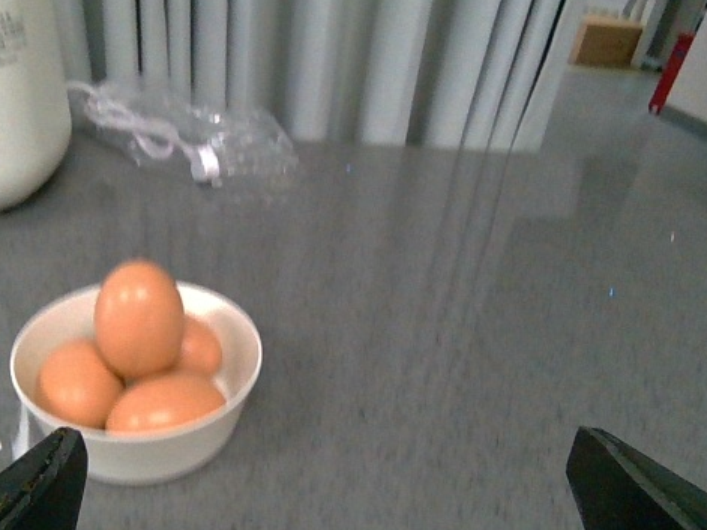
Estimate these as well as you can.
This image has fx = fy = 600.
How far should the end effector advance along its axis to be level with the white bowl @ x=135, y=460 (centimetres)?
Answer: Around 11.3 cm.
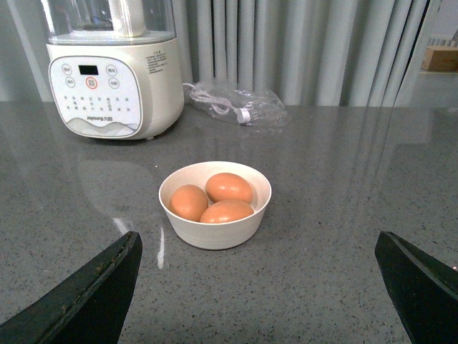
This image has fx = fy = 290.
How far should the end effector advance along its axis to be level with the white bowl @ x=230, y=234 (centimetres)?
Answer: Around 12.8 cm.
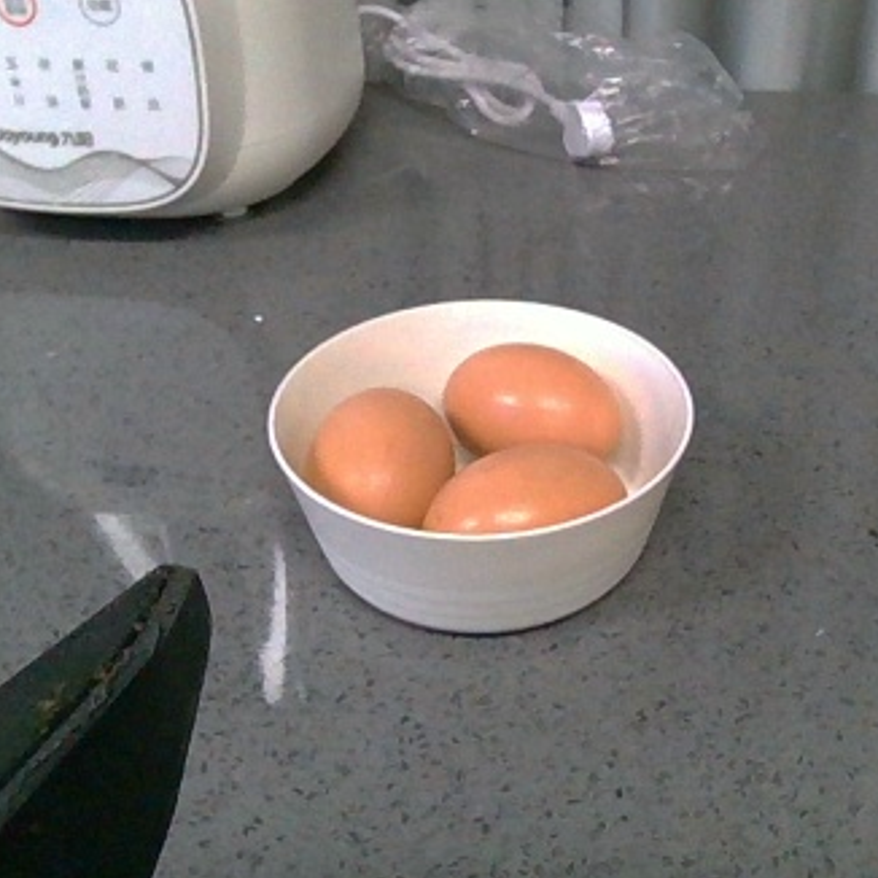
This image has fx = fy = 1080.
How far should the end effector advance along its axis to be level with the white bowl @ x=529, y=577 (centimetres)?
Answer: Around 12.7 cm.
